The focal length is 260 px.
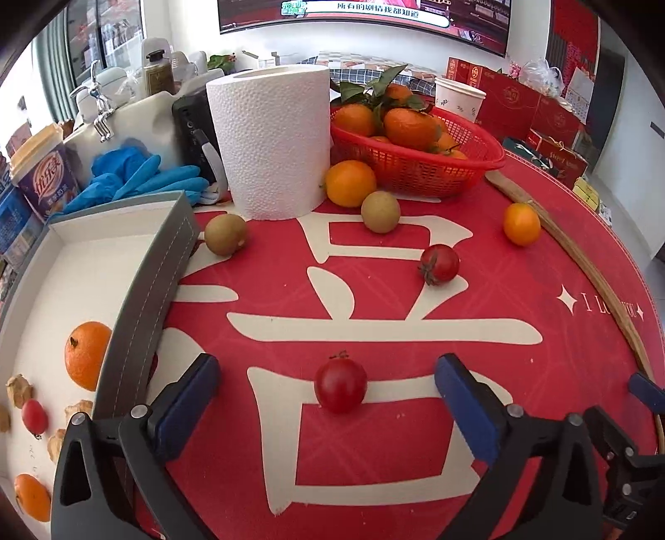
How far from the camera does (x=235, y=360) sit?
11.4cm

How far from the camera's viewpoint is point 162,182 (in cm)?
16.6

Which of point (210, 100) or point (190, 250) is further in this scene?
point (190, 250)

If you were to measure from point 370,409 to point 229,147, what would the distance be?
6.35 inches

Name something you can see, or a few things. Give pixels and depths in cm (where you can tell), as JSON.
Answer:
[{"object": "red cherry tomato", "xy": [341, 385], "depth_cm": 9.0}, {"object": "grey-walled tray", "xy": [141, 308], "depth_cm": 10.0}, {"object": "paper towel roll", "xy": [270, 141], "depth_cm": 12.6}, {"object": "small tomato", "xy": [34, 416]}]

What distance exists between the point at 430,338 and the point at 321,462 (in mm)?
79

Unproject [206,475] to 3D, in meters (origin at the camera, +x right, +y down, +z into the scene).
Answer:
(-0.053, 0.085, 0.080)

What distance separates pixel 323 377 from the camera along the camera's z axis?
93 mm

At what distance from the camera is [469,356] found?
0.113 metres

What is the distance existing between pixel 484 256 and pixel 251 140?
167 millimetres

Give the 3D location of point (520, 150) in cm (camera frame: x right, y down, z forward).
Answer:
(90.5, -62.0, 80.6)

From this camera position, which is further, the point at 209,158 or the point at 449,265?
the point at 209,158

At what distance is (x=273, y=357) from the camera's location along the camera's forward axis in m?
0.115

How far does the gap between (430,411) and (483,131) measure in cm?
25.2

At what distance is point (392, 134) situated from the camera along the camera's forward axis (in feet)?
0.518

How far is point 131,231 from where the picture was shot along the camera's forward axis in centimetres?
15.7

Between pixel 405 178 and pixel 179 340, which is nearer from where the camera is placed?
pixel 179 340

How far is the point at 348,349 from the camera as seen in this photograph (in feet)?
0.388
